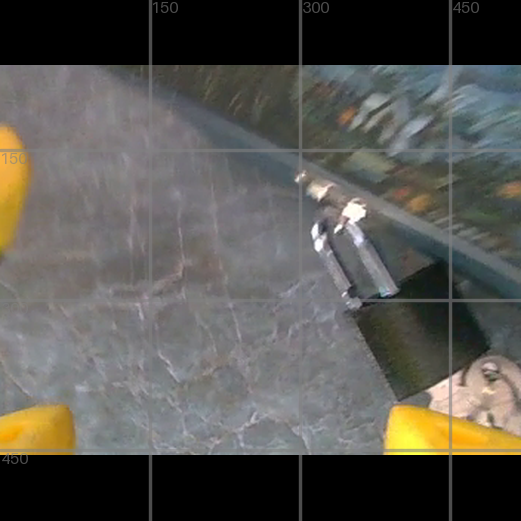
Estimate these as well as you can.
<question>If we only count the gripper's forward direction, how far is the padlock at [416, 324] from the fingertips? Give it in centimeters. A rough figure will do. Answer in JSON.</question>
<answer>{"value_cm": 6}</answer>
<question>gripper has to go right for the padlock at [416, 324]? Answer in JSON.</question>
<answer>{"value": true}</answer>
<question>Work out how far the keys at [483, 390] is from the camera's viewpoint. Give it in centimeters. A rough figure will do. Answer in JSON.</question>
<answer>{"value_cm": 16}</answer>
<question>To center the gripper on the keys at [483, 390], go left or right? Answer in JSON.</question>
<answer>{"value": "right"}</answer>
